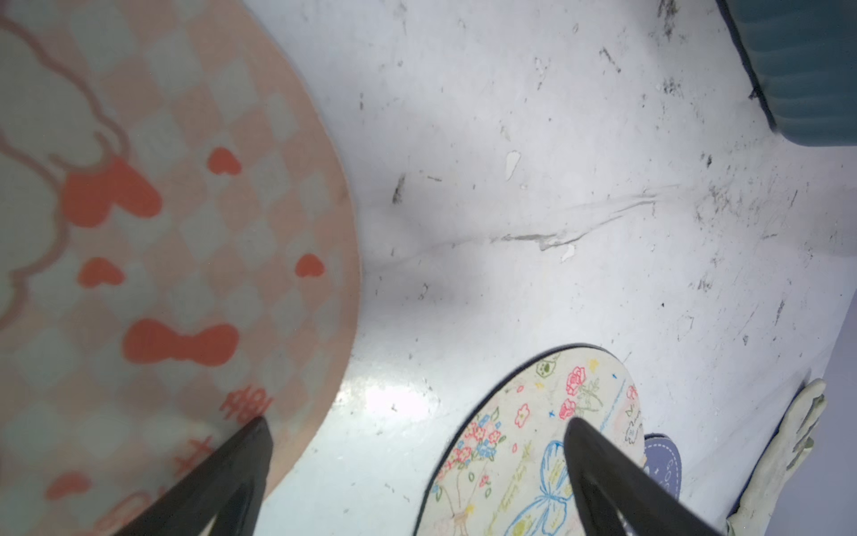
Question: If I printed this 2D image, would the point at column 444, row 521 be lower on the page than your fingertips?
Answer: Yes.

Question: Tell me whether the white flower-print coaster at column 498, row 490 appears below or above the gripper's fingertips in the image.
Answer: Below.

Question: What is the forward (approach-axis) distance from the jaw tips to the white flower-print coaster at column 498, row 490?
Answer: 2.6 centimeters.

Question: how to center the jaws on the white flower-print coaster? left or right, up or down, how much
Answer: 3.8 centimeters right / 7.7 centimeters down.

